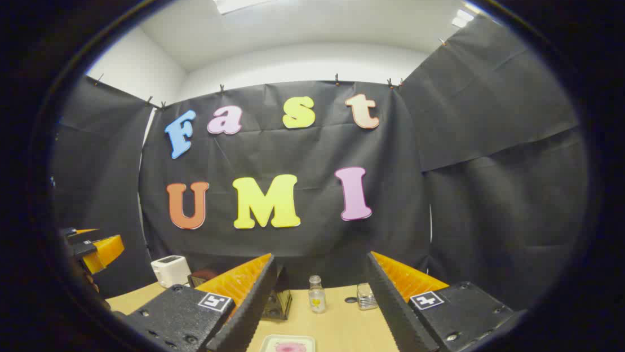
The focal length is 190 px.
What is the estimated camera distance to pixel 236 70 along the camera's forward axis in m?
1.335

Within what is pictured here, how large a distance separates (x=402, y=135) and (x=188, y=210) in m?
1.339

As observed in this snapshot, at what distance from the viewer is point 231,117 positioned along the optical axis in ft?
3.201

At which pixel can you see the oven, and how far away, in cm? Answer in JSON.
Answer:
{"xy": [277, 300], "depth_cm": 43.7}

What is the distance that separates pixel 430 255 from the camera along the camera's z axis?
0.781m

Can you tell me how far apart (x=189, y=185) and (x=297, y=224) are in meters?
0.673

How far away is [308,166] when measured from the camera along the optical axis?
93.4cm

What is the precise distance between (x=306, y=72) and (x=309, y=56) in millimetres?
323

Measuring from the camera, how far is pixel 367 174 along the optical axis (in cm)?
91.8

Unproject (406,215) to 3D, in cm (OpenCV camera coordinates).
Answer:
(50.9, 23.7, 87.0)

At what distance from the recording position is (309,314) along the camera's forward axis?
0.491 metres

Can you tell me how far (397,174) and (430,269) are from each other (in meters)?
0.682

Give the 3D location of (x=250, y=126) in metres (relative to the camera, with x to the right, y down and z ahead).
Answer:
(-0.358, -0.330, 0.971)

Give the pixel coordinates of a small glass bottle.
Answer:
(317, 295)

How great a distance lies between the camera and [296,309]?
1.735 ft

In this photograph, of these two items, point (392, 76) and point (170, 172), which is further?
point (392, 76)

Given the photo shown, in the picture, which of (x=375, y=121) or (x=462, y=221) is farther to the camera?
(x=375, y=121)

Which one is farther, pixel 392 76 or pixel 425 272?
pixel 392 76

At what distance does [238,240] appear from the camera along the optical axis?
82.2cm

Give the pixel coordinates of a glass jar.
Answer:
(367, 297)
